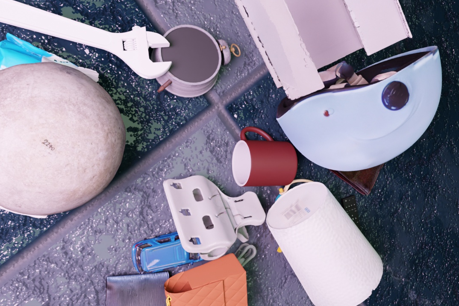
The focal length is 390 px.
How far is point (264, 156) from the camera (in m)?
0.602
